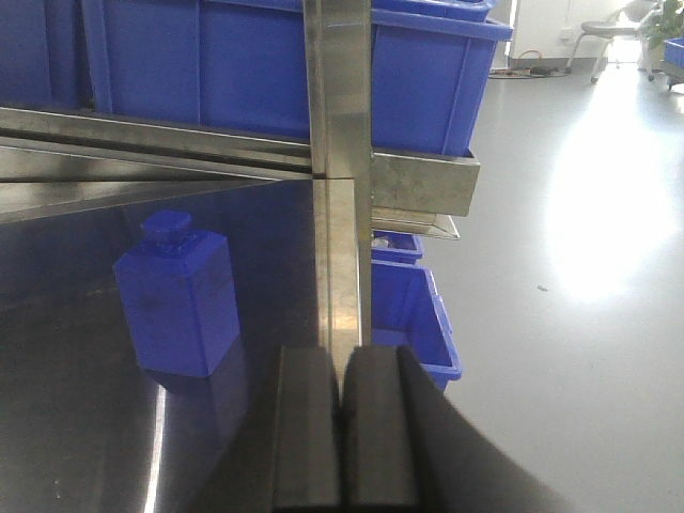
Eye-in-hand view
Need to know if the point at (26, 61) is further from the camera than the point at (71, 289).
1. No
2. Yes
2. Yes
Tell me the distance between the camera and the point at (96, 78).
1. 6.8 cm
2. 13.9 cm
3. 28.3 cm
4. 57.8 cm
4. 57.8 cm
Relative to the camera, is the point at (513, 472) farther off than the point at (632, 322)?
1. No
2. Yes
1. No
